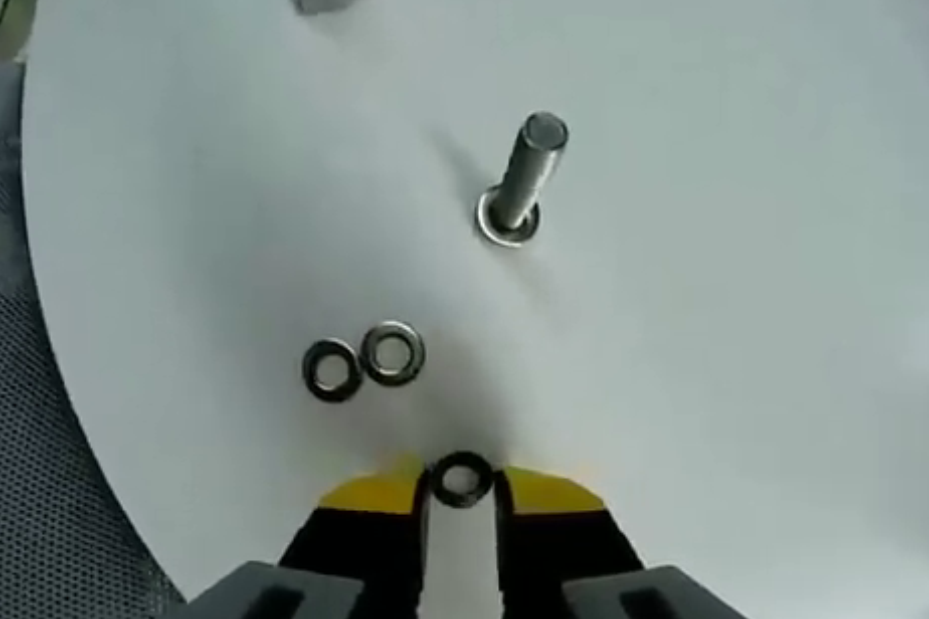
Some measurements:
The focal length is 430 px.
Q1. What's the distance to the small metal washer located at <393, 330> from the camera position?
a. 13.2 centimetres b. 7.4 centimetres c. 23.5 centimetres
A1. a

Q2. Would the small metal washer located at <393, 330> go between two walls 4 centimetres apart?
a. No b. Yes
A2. b

